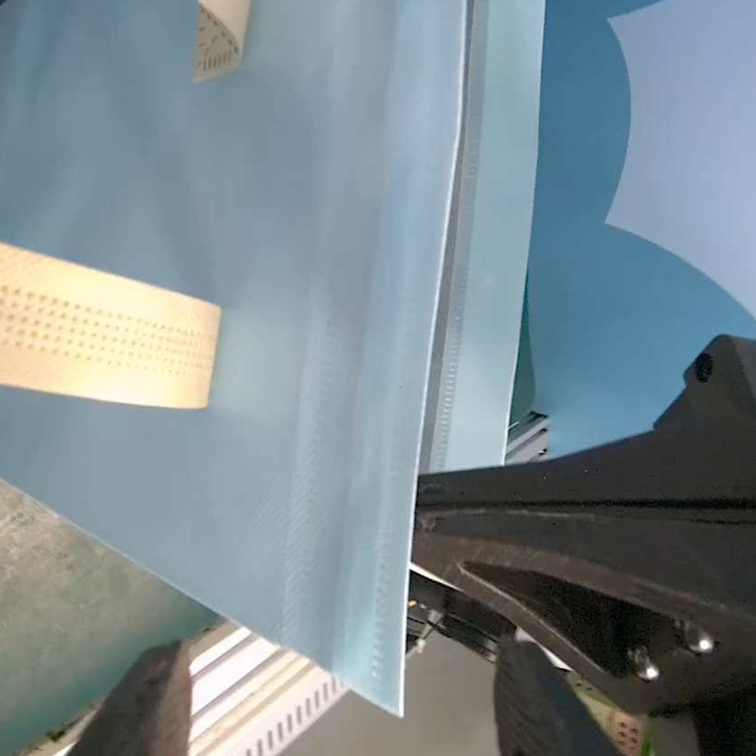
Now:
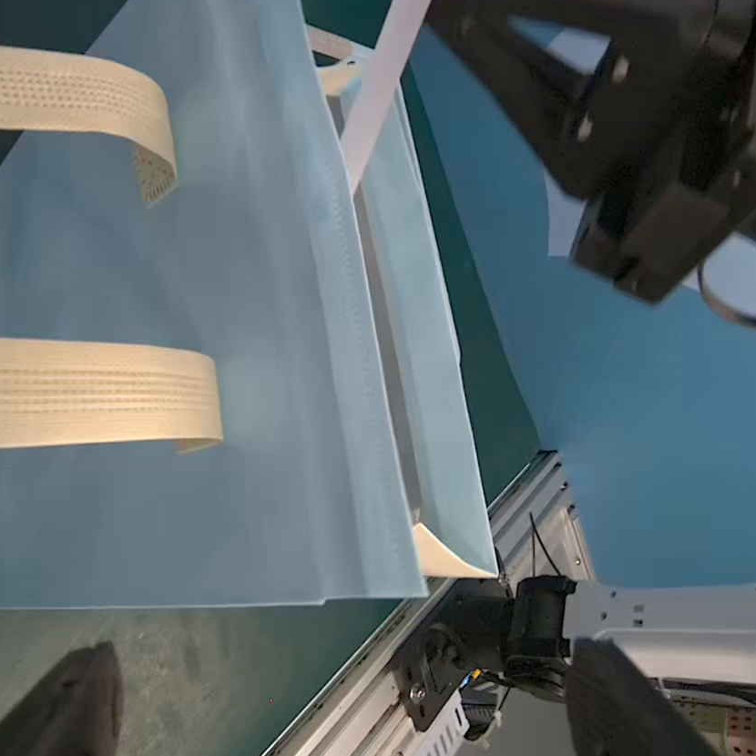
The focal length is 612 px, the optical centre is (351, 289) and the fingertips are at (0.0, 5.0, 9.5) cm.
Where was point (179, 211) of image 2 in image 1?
[233, 99]
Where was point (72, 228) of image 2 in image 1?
[103, 69]
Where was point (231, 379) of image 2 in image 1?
[236, 334]
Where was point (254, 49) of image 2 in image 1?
out of view
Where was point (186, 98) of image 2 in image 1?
out of view
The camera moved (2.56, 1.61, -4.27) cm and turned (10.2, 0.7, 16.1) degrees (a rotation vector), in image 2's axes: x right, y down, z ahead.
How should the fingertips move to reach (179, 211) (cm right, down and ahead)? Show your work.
Match in image 1: (233, 99)
Lens distortion: small
With the camera's turn undone = (233, 99) rotated by (-10.2, -0.7, -16.1) degrees = (198, 251)
Parallax in y = 251 - 211 = 40 px
Pixels from centre = 251 - 289 = -38 px
Depth = (focal length * move down - pixels from centre * move ahead) / parallax = (612 * 1.61 - (-38) * (-4.27)) / 40 = (985.32 - 162.26) / 40 = 823.06 / 40 = 20.6 cm
Right of the camera = (x - centre x) * depth / focal length = (179 - 351) * 20.6 / 612 = -5.8 cm
Down from the camera = (y - centre y) * depth / focal length = (211 - 289) * 20.6 / 612 = -2.6 cm
Offset = (right, down, depth) - fingertips = (-5.8, -2.6, 20.6) - (0.0, 5.0, 9.5) = (-5.8, -7.6, 11.1) cm
Between the fingers? no
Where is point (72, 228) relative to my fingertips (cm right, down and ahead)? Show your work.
Match in image 1: (103, 69)
Lens distortion: small, but non-square pixels can throw off triangulation
Estimated depth ~ 25.7 cm
Right of the camera ~ -11.7 cm
Down from the camera ~ -2.4 cm
Offset = (right, down, depth) - fingertips = (-11.7, -2.4, 25.7) - (0.0, 5.0, 9.5) = (-11.7, -7.4, 16.2) cm
Between the fingers? no
